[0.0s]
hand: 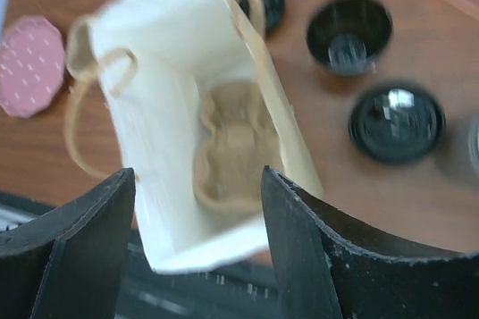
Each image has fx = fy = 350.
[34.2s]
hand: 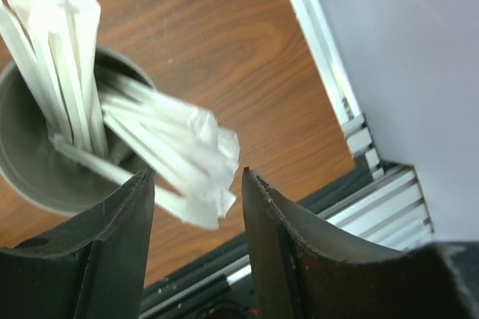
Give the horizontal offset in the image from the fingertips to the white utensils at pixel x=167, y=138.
left 0.7 in
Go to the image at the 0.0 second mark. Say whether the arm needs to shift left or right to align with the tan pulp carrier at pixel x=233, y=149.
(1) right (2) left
1
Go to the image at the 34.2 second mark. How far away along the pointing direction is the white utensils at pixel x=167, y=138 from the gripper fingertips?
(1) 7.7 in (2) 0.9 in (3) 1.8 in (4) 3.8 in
3
